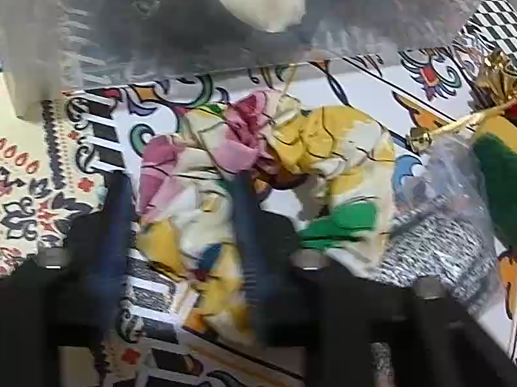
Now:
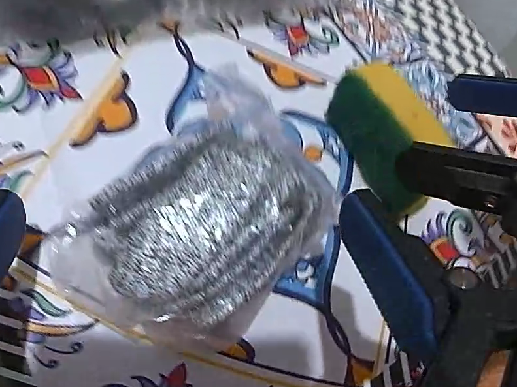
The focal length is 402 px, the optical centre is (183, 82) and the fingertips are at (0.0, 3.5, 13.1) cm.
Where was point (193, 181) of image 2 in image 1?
[420, 240]
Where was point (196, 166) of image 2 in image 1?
[421, 227]
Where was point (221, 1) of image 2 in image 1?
[361, 37]
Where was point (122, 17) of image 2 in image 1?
[273, 51]
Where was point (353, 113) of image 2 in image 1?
[496, 174]
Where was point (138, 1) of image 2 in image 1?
[287, 34]
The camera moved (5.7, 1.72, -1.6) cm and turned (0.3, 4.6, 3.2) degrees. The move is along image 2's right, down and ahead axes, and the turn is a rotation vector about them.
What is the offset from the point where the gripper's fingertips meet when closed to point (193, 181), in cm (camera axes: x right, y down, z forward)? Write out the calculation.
Same point in image 1: (420, 240)
Lens distortion: too large to triangulate
Estimated depth ~ 11.9 cm
Right of the camera = (x - centre x) * depth / focal length = (193 - 183) * 11.9 / 402 = 0.3 cm
Down from the camera = (y - centre y) * depth / focal length = (181 - 82) * 11.9 / 402 = 2.9 cm
From the fingertips = (right, down, depth) - fingertips = (0.3, 2.9, 11.9) - (0.0, 3.5, 13.1) = (0.3, -0.6, -1.2) cm
Would the fingertips close on that exact spot? yes
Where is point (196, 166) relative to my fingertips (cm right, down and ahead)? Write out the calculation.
Same point in image 1: (421, 227)
Lens distortion: too large to triangulate
Estimated depth ~ 12.3 cm
Right of the camera = (x - centre x) * depth / focal length = (196 - 183) * 12.3 / 402 = 0.4 cm
Down from the camera = (y - centre y) * depth / focal length = (166 - 82) * 12.3 / 402 = 2.6 cm
From the fingertips = (right, down, depth) - fingertips = (0.4, 2.6, 12.3) - (0.0, 3.5, 13.1) = (0.4, -0.9, -0.8) cm
Would the fingertips close on that exact spot? maybe
